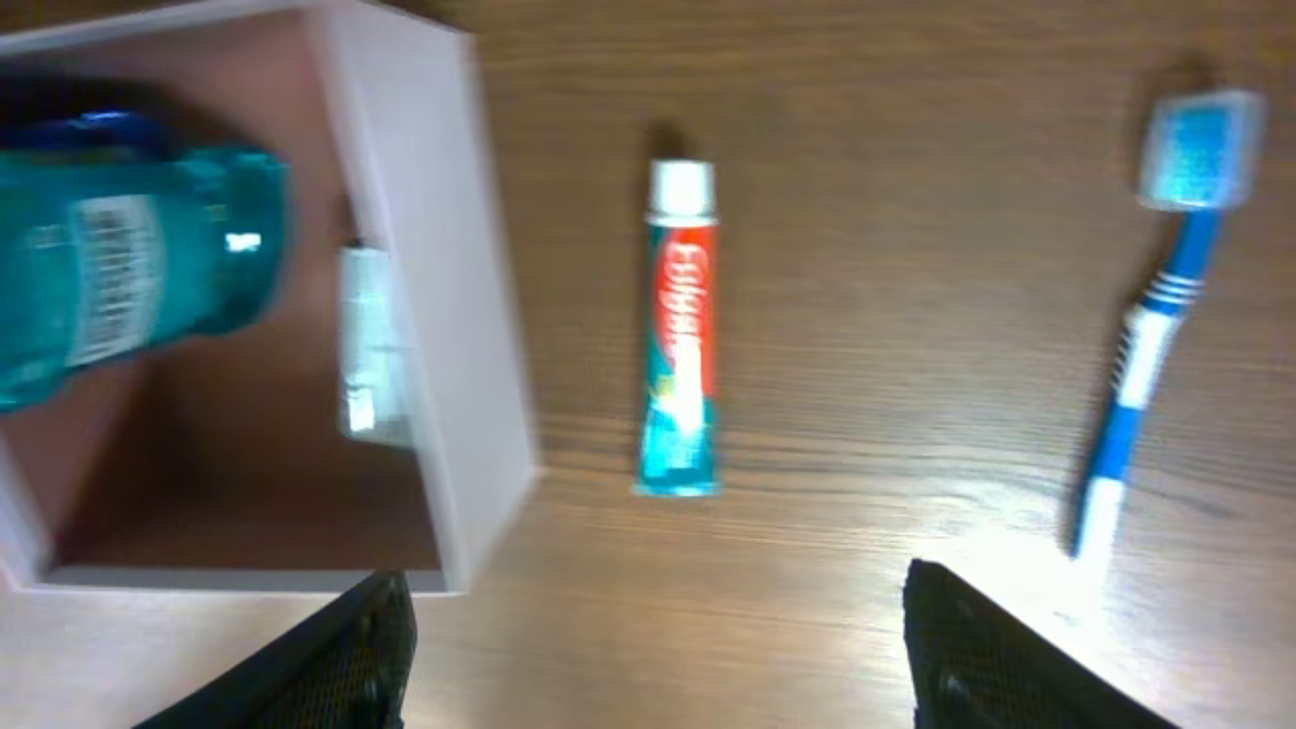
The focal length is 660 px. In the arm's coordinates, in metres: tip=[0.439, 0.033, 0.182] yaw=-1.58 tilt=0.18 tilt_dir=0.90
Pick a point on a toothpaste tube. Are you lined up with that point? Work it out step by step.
Toothpaste tube: pixel (677, 454)
Where the gripper would land: (710, 314)
Gap right in the picture ≈ -0.012 m
Gap up in the picture ≈ -0.063 m
Picture right, in the arm's axes = (cos(yaw), sin(yaw)) = (cos(-1.58), sin(-1.58)) = (-0.009, -1.000)
Picture up, in the arm's axes = (-sin(yaw), cos(yaw)) = (1.000, -0.009)
Move = gap right × picture right + gap up × picture up = -0.012 × (-0.009, -1.000) + (-0.063) × (1.000, -0.009) = (-0.063, 0.013) m
Target = tip + move = (0.439, 0.033) + (-0.063, 0.013) = (0.376, 0.046) m
Distance to move = √((-0.063)² + 0.013²) = 0.064 m
Lined up (within 0.02 m)? 0.064 ≥ 0.02, so no
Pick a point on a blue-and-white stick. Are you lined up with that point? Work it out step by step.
Blue-and-white stick: pixel (1203, 140)
Where the gripper would land: (710, 314)
Gap right in the picture ≈ 0.160 m
Gap up in the picture ≈ 0.066 m
Picture right, in the arm's axes = (cos(yaw), sin(yaw)) = (cos(-1.58), sin(-1.58)) = (-0.009, -1.000)
Picture up, in the arm's axes = (-sin(yaw), cos(yaw)) = (1.000, -0.009)
Move = gap right × picture right + gap up × picture up = 0.160 × (-0.009, -1.000) + 0.066 × (1.000, -0.009) = (0.065, -0.161) m
Target = tip + move = (0.439, 0.033) + (0.065, -0.161) = (0.504, -0.128) m
Distance to move = √(0.065² + (-0.161)²) = 0.174 m
Lined up (within 0.02 m)? 0.174 ≥ 0.02, so no
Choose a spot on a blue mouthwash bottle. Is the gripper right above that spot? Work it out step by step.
Blue mouthwash bottle: pixel (142, 229)
Where the gripper would land: (710, 314)
Gap right in the picture ≈ -0.186 m
Gap up in the picture ≈ 0.037 m
Picture right, in the arm's axes = (cos(yaw), sin(yaw)) = (cos(-1.58), sin(-1.58)) = (-0.009, -1.000)
Picture up, in the arm's axes = (-sin(yaw), cos(yaw)) = (1.000, -0.009)
Move = gap right × picture right + gap up × picture up = -0.186 × (-0.009, -1.000) + 0.037 × (1.000, -0.009) = (0.039, 0.186) m
Target = tip + move = (0.439, 0.033) + (0.039, 0.186) = (0.478, 0.219) m
Distance to move = √(0.039² + 0.186²) = 0.190 m
Lined up (within 0.02 m)? 0.190 ≥ 0.02, so no
